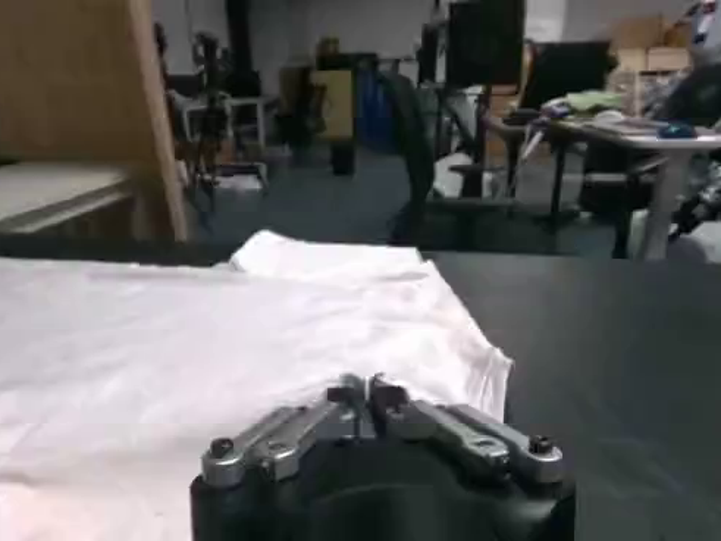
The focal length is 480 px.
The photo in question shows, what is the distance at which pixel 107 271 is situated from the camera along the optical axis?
484 millimetres

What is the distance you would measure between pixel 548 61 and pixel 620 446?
138.01 inches

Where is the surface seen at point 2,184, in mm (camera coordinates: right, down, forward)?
(-760, -182, 976)

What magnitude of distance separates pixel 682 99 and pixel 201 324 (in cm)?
178.8

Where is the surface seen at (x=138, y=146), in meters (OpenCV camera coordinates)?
(-0.663, -0.370, 1.401)

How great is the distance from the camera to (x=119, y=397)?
0.933 feet

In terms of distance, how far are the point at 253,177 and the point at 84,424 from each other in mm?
4696

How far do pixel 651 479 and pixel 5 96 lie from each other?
5.530 ft

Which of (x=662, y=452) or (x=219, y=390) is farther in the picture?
(x=219, y=390)

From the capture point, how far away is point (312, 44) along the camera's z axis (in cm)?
690.6

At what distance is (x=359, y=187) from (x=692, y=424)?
448.3 centimetres

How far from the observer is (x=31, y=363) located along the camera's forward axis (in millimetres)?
321

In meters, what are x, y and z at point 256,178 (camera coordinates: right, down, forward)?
(-1.044, -0.912, 4.745)

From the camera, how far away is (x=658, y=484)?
0.223 metres

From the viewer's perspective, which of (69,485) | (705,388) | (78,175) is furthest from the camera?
(78,175)

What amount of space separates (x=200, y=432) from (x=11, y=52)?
1501 millimetres

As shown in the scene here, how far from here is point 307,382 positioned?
29.7 cm

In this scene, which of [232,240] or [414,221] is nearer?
[414,221]

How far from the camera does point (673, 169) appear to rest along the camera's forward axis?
4.311 feet

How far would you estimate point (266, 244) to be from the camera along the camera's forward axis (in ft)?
1.770

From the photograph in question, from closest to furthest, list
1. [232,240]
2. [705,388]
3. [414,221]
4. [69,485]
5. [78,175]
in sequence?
[69,485]
[705,388]
[78,175]
[414,221]
[232,240]

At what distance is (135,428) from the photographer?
0.258 meters

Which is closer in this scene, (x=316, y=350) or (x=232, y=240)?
(x=316, y=350)
